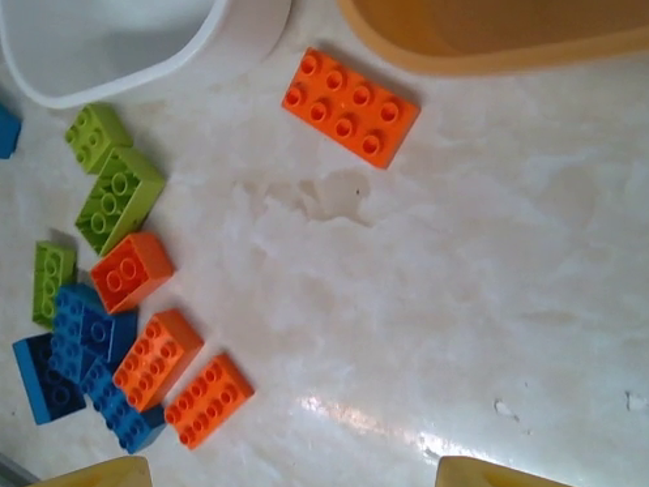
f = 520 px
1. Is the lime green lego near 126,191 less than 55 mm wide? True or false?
True
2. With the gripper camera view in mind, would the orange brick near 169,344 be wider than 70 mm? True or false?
False
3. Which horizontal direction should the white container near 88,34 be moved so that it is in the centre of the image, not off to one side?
Right
